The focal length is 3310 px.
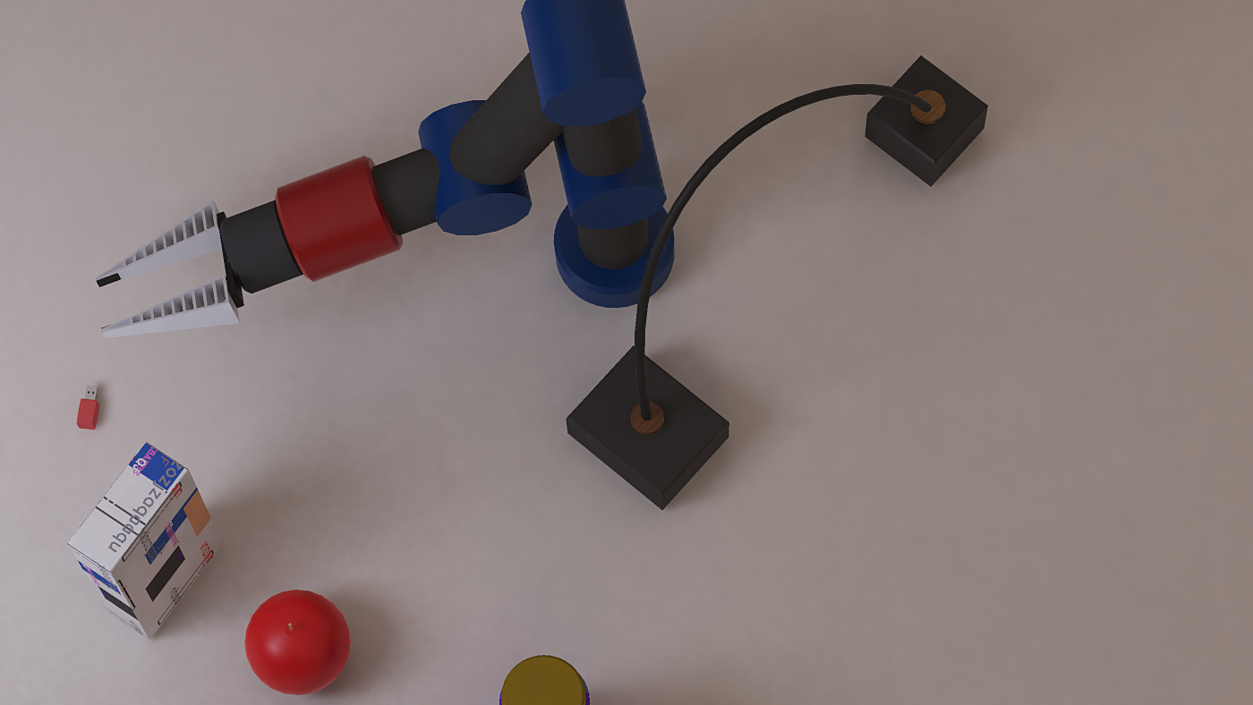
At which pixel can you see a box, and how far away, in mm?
(146, 540), 2324 mm

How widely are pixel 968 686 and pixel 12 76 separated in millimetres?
894

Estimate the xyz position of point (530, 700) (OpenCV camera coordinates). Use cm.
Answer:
(-6.7, 24.3, 230.7)

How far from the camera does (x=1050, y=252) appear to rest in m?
2.547

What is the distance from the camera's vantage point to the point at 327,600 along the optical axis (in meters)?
2.409

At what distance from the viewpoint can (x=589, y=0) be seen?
2197 millimetres

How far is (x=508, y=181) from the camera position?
2.385m

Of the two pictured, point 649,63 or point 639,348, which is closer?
point 639,348

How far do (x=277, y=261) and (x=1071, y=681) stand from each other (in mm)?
657

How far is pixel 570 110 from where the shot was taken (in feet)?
7.255

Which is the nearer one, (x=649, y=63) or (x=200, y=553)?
(x=200, y=553)

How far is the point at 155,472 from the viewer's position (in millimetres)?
2320

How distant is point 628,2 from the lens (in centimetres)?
263.4

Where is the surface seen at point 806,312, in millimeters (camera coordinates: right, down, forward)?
(138, -31, 2535)

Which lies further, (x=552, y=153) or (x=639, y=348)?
(x=552, y=153)

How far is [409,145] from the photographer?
8.510 feet

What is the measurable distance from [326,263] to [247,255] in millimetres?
57

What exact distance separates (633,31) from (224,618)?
1.870 feet
